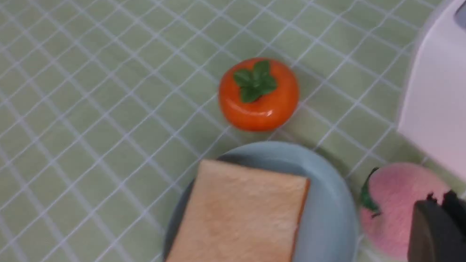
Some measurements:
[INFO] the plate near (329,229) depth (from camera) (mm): 416
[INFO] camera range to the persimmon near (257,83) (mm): 455
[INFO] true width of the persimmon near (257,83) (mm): 87
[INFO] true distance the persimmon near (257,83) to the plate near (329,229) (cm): 16.7
